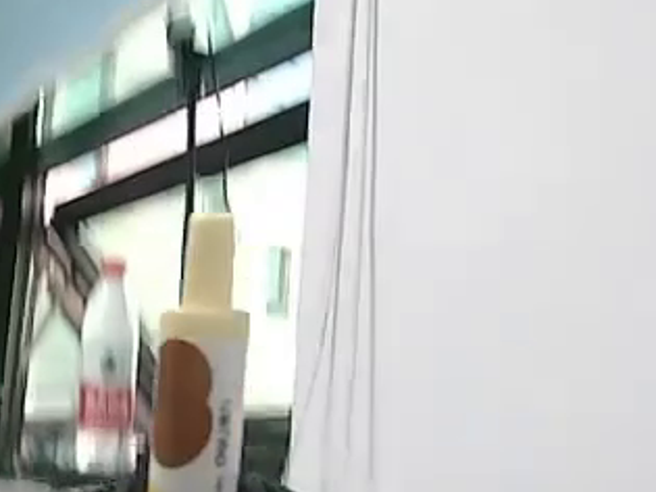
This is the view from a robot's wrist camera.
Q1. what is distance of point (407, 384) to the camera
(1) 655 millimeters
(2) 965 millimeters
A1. 1

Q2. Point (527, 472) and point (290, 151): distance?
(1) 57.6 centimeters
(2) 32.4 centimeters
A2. 1

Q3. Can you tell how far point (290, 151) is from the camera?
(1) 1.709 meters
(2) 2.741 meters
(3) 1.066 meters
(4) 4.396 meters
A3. 3

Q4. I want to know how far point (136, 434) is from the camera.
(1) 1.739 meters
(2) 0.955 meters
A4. 2

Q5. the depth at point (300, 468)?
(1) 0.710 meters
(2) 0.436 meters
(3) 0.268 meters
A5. 1

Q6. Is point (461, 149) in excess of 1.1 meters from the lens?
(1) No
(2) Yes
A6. 1

